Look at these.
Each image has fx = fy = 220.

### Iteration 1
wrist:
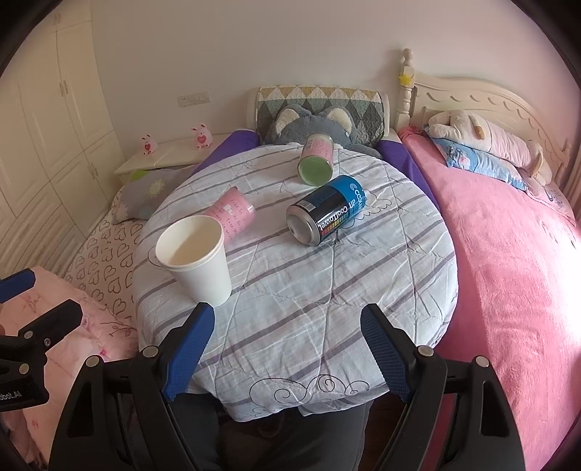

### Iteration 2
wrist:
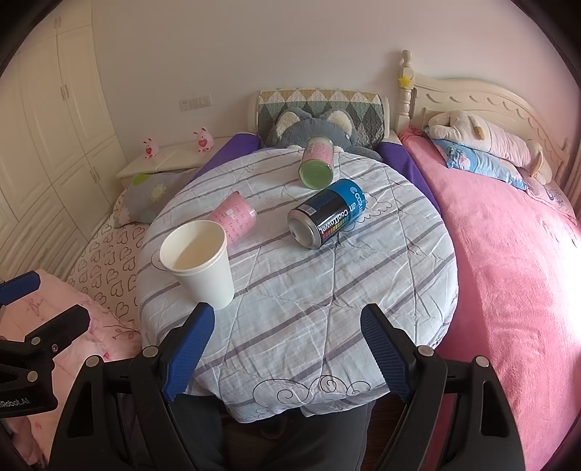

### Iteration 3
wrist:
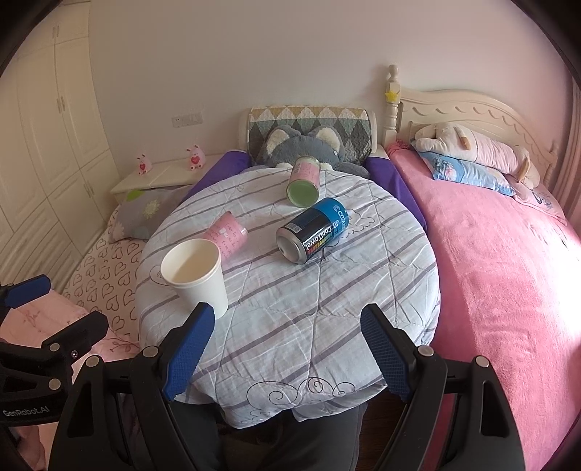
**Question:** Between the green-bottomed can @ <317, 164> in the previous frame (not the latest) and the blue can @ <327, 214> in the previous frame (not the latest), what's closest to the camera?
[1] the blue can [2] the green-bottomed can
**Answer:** 1

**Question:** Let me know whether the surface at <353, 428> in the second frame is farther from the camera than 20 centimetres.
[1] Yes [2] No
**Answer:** 1

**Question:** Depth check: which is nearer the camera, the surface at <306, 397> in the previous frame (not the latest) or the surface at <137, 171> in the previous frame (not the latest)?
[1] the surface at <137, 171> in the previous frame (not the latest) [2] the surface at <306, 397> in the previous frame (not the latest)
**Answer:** 2

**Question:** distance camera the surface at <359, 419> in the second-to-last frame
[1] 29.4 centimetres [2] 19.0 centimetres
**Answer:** 1

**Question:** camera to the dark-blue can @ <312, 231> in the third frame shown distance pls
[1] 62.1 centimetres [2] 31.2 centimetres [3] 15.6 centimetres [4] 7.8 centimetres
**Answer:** 2

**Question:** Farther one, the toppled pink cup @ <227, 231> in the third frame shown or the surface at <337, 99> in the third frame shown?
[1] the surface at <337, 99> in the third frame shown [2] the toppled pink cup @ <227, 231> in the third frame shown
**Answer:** 1

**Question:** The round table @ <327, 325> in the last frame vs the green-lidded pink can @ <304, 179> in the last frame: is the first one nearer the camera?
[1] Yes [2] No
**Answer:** 1

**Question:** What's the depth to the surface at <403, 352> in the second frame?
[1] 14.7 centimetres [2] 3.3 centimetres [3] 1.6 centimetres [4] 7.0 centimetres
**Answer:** 4

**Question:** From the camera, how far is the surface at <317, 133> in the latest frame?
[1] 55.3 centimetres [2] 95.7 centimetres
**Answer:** 2

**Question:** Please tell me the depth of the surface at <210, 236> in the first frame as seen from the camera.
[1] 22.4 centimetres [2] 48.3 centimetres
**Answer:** 1

